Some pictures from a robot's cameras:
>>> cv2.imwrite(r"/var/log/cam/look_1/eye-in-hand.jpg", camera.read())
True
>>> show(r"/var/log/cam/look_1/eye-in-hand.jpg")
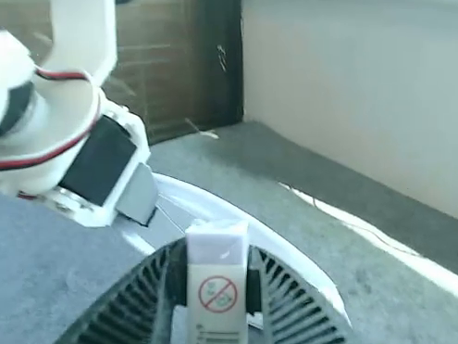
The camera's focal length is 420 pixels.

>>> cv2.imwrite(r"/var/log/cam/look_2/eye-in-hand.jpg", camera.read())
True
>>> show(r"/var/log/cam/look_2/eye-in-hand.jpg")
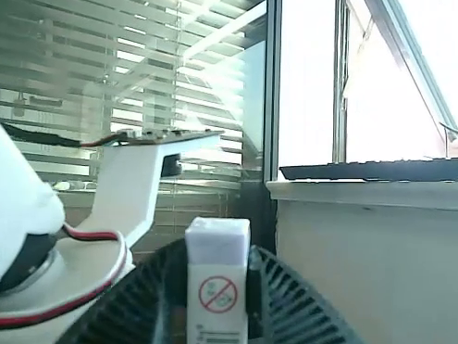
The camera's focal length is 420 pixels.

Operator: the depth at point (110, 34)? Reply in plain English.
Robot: 63.9 cm or so.
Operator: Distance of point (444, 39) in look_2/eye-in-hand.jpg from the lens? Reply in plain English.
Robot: Roughly 81.0 cm from the viewpoint.
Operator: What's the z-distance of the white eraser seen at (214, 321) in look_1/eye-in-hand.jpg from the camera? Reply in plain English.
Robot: Close to 11.7 cm.
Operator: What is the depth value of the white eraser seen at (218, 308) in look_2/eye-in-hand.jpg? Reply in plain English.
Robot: Roughly 11.6 cm from the viewpoint.
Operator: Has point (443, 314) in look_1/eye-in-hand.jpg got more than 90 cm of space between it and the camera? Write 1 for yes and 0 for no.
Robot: 0
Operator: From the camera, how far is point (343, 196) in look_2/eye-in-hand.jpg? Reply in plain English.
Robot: Looks like 55.9 cm.
